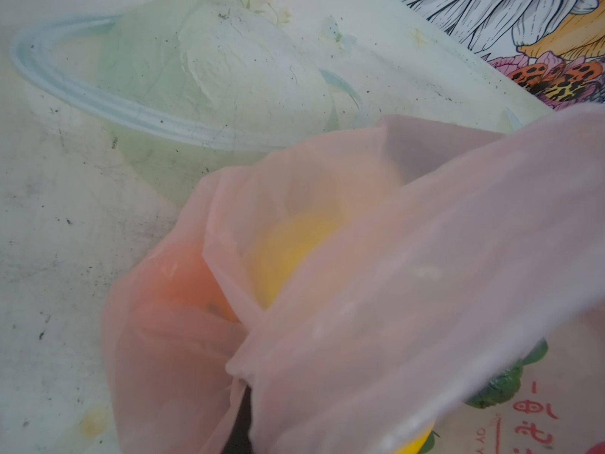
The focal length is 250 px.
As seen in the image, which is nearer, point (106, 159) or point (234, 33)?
point (106, 159)

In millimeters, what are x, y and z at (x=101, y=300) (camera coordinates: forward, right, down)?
(126, -109, 37)

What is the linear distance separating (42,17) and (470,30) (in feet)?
1.72

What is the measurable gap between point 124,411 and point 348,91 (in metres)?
0.30

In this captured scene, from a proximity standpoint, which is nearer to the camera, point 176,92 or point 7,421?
point 7,421

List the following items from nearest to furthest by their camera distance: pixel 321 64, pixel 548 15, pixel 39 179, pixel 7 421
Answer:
1. pixel 7 421
2. pixel 39 179
3. pixel 321 64
4. pixel 548 15

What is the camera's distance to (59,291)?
0.388 feet

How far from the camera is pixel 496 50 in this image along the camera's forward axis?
445 mm

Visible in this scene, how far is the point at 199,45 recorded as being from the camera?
0.19m

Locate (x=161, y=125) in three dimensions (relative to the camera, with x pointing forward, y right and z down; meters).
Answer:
(0.164, -0.099, -0.066)

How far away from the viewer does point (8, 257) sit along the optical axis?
0.363ft

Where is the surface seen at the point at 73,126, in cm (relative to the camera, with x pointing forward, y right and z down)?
(13.7, -14.0, -5.7)

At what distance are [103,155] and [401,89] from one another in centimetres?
31.6

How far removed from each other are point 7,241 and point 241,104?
167 mm

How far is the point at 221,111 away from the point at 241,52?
63 mm

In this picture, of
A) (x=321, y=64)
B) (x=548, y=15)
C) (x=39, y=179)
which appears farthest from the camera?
(x=548, y=15)

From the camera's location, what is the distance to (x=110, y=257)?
0.13m

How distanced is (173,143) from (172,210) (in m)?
0.04

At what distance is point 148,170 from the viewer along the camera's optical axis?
0.15 meters

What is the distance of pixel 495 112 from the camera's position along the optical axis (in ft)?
1.36

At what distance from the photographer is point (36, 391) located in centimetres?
10.7

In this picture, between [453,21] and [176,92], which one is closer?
[176,92]

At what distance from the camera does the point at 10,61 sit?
0.13m
